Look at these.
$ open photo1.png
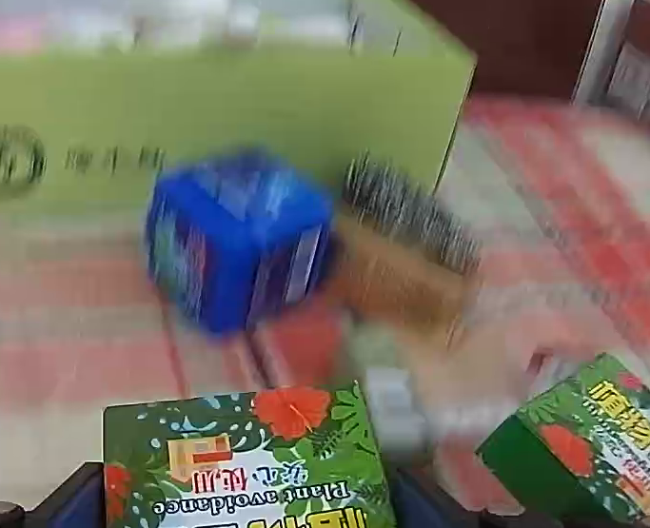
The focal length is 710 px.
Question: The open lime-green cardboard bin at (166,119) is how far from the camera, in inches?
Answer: 12.4 inches

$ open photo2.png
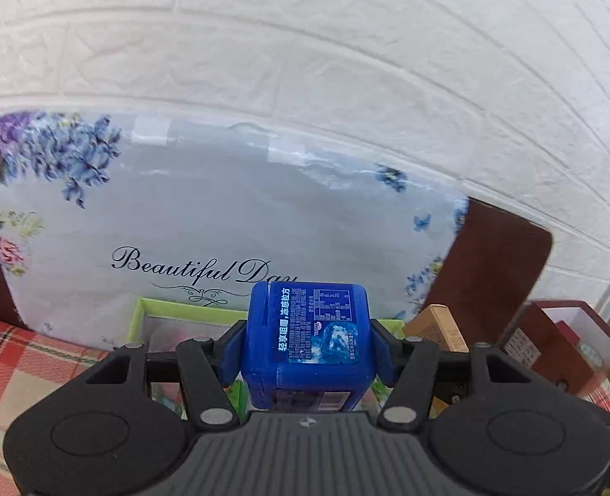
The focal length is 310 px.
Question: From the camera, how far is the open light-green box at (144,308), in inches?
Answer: 10.6 inches

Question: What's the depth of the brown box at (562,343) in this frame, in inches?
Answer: 13.5 inches

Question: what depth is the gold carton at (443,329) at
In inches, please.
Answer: 7.5 inches

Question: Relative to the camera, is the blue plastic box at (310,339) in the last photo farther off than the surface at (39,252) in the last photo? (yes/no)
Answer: No

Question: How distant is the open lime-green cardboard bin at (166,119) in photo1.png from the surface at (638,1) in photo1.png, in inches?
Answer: 19.0 inches

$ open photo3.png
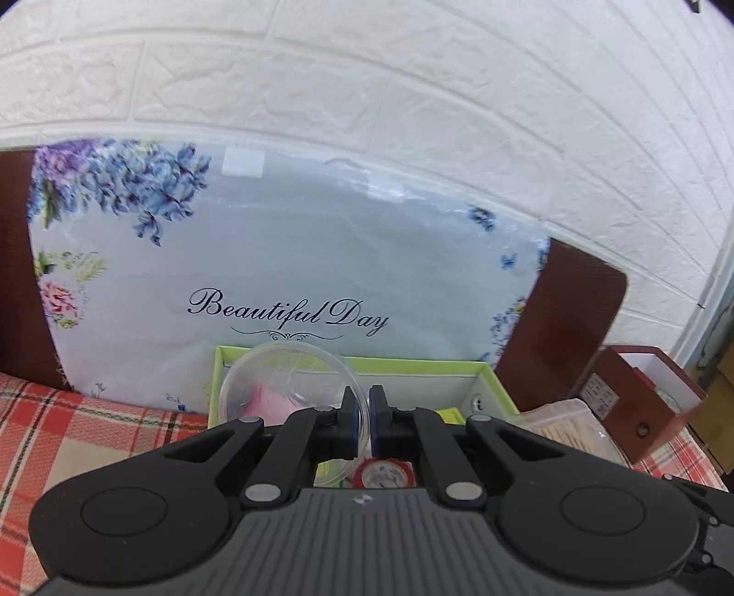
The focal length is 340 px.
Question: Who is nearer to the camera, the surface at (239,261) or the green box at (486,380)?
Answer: The surface at (239,261)

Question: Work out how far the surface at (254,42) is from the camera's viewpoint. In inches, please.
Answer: 7.3 inches

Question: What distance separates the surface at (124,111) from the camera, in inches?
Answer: 7.2 inches

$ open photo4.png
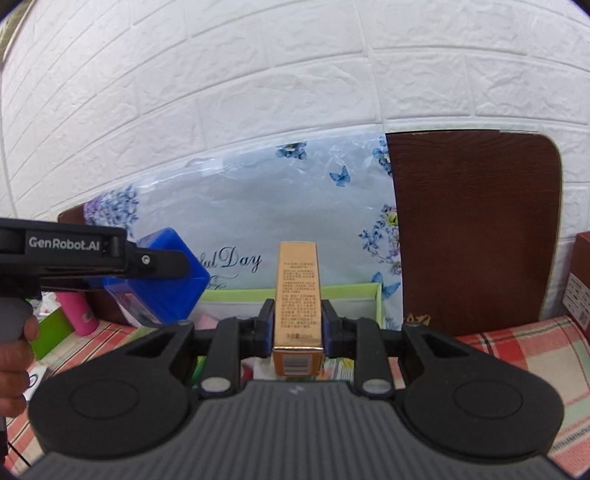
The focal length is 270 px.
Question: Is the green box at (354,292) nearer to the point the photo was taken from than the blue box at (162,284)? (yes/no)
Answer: No

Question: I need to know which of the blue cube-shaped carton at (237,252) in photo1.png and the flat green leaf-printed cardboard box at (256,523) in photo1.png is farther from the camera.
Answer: The blue cube-shaped carton

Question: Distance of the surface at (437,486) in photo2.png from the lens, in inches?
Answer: 1.5 inches

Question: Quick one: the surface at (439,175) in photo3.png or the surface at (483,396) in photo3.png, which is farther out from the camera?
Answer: The surface at (483,396) in photo3.png

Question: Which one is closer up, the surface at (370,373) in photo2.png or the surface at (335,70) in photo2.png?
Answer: The surface at (370,373) in photo2.png

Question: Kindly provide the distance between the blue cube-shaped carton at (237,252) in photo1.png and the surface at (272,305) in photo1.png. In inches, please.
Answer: 1.7 inches

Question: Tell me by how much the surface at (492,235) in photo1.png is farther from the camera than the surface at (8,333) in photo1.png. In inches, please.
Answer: 5.3 inches

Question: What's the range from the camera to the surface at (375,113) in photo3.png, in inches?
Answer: 9.3 inches

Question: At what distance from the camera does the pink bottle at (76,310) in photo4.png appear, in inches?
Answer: 17.2 inches

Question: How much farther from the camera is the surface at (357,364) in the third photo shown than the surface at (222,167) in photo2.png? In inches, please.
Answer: 3.6 inches

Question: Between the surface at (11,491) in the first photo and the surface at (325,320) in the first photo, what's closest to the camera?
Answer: The surface at (11,491) in the first photo

